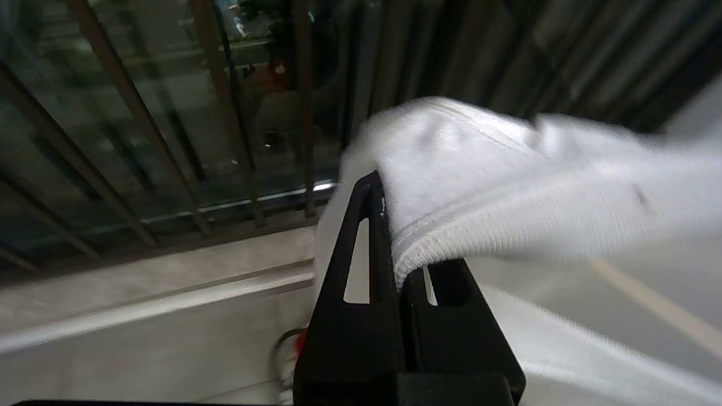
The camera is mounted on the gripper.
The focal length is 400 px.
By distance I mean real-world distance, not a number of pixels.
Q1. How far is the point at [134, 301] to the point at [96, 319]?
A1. 16.0 centimetres

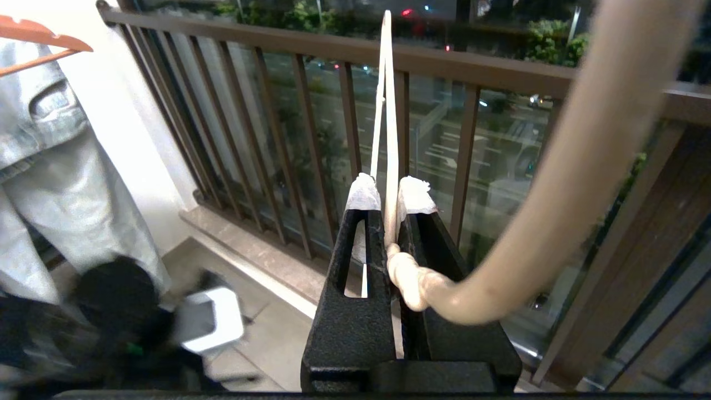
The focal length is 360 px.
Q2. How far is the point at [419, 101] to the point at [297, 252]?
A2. 91.3 centimetres

